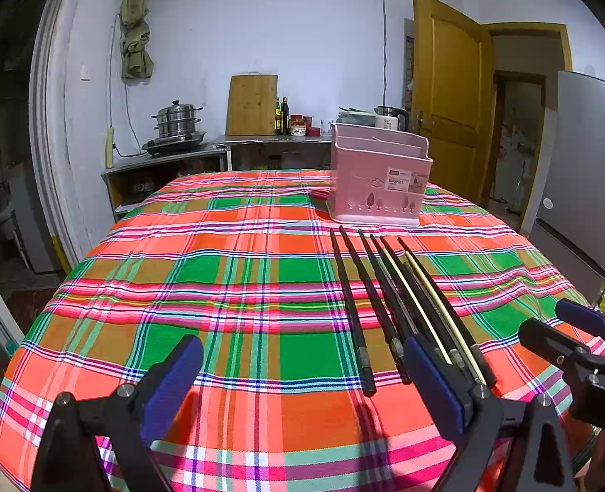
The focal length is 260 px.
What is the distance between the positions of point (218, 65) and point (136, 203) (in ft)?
3.454

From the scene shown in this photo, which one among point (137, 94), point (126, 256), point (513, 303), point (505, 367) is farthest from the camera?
point (137, 94)

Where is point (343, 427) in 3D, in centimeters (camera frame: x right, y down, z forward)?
(2.4, 10.3, 11.7)

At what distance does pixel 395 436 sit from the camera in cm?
10.9

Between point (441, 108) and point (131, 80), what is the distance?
214.5cm

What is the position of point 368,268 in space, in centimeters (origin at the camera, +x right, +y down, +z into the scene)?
(7.0, 2.4, 26.7)

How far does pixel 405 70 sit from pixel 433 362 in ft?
7.183

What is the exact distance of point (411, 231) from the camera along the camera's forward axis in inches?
14.01

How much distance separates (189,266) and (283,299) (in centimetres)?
11.5

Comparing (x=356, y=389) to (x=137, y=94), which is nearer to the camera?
(x=356, y=389)

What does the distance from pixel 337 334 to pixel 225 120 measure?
172.8 cm

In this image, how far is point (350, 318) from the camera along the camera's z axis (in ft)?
0.665

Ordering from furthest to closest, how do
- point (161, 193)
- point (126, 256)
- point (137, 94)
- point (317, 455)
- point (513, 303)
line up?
1. point (137, 94)
2. point (161, 193)
3. point (126, 256)
4. point (513, 303)
5. point (317, 455)

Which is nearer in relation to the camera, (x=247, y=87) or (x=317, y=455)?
(x=317, y=455)

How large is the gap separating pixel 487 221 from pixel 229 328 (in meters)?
0.496

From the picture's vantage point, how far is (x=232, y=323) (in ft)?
0.634

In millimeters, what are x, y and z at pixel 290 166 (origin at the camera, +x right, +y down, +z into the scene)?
(-83, -537, 1668)

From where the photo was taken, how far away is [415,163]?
1.076 feet

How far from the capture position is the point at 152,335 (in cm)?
17.0

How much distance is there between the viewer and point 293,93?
153.5cm

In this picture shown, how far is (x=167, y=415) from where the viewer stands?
0.064 m

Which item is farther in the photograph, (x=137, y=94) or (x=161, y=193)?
(x=137, y=94)

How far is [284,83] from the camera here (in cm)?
148.8
